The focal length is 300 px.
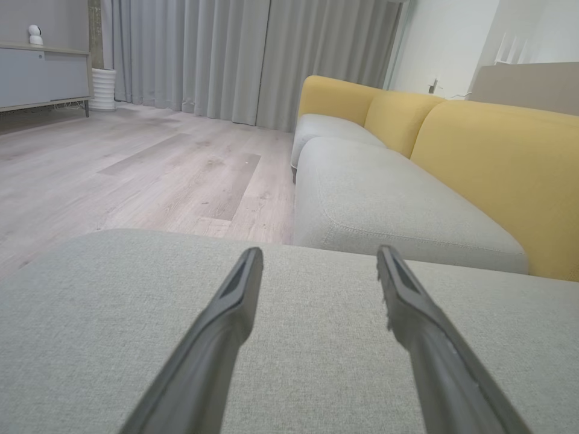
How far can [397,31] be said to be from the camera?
10.786ft

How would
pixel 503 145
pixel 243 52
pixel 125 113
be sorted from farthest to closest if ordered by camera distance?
pixel 243 52 → pixel 125 113 → pixel 503 145

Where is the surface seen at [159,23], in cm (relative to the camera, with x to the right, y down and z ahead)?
(-140.5, -210.6, 335.1)

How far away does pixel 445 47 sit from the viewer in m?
2.059

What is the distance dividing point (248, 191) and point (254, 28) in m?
2.573

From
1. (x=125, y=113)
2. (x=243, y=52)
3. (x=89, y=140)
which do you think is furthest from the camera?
(x=243, y=52)

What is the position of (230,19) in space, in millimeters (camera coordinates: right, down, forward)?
(-641, -2153, 3319)

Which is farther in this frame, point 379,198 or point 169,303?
point 379,198

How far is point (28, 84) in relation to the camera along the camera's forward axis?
1970 millimetres

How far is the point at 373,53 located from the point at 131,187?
3172 mm

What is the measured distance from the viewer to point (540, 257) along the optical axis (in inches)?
27.07

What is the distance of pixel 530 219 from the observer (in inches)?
29.25

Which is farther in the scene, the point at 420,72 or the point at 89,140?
the point at 420,72

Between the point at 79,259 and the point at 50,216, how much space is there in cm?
98.7

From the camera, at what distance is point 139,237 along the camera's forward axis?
435mm

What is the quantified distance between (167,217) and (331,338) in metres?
1.119

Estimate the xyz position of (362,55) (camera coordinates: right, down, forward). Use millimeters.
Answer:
(855, -1900, 3450)

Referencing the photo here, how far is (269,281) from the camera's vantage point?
0.357 m

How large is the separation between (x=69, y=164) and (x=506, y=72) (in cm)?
230.2

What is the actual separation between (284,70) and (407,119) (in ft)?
7.456

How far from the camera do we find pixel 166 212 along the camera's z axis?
4.236 ft

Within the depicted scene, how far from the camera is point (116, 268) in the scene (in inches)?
13.95

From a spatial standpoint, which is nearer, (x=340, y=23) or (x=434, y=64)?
(x=434, y=64)
